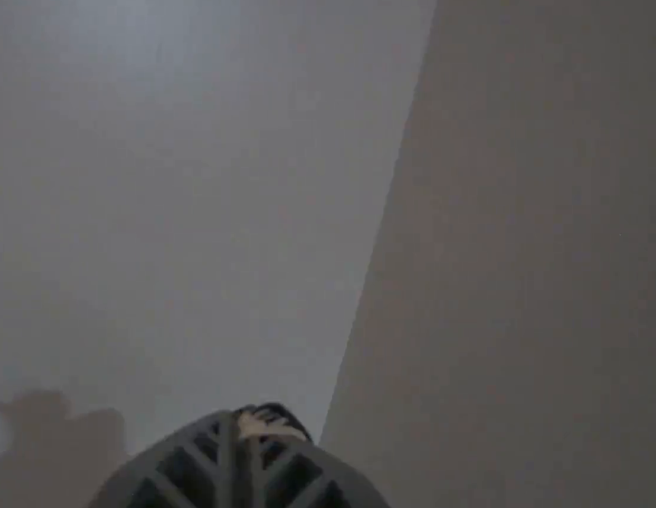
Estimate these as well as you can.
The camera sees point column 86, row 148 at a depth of 375 millimeters.
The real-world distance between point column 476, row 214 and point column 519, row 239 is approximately 43 millimeters.
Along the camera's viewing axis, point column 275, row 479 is 97 millimeters out.
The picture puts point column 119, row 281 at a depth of 400 millimeters.
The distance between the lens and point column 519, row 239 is 333 millimeters.
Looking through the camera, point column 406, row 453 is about 382 millimeters away.
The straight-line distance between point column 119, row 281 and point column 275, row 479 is 334 millimeters.
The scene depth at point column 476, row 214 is 370 millimeters.
